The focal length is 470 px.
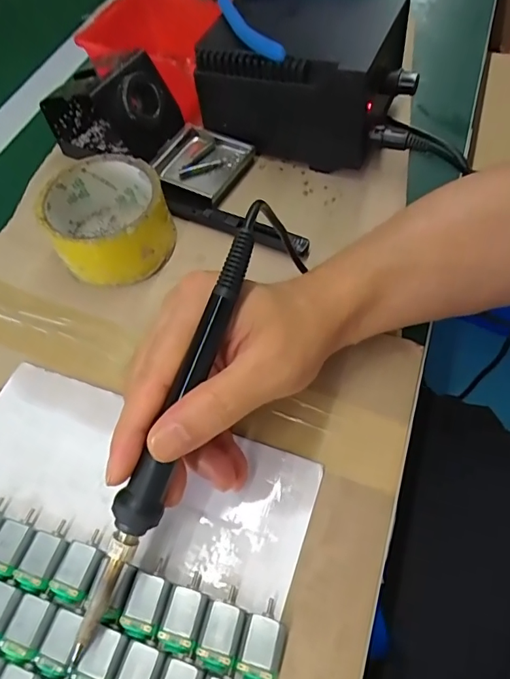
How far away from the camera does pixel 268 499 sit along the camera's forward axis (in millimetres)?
262

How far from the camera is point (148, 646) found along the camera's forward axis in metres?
0.220

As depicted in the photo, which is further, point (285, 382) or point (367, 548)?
point (367, 548)

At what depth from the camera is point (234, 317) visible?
221 mm

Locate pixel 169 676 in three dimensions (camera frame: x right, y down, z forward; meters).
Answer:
(-0.038, 0.152, 0.213)

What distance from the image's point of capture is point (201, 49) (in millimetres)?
356

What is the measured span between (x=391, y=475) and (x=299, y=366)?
9.7 cm

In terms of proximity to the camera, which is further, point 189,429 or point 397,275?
point 397,275

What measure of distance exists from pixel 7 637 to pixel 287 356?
187 millimetres

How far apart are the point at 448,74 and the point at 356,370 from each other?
1.729ft

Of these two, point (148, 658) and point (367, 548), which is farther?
point (367, 548)

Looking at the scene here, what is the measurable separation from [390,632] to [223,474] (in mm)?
255

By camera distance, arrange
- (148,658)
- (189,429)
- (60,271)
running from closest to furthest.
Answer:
(189,429) → (148,658) → (60,271)

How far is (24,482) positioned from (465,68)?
0.687 meters

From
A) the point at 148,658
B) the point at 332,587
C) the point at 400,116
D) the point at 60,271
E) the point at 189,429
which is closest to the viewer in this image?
the point at 189,429

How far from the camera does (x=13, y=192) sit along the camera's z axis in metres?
0.485

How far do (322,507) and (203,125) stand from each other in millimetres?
318

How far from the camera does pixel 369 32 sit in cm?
39.3

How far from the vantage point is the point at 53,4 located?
63.8 cm

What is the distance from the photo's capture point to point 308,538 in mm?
253

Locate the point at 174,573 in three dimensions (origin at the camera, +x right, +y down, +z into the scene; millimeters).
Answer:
(-42, 122, 245)

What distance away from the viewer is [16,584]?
0.235 meters

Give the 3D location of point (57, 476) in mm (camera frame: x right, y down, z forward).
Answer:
(-115, 80, 277)
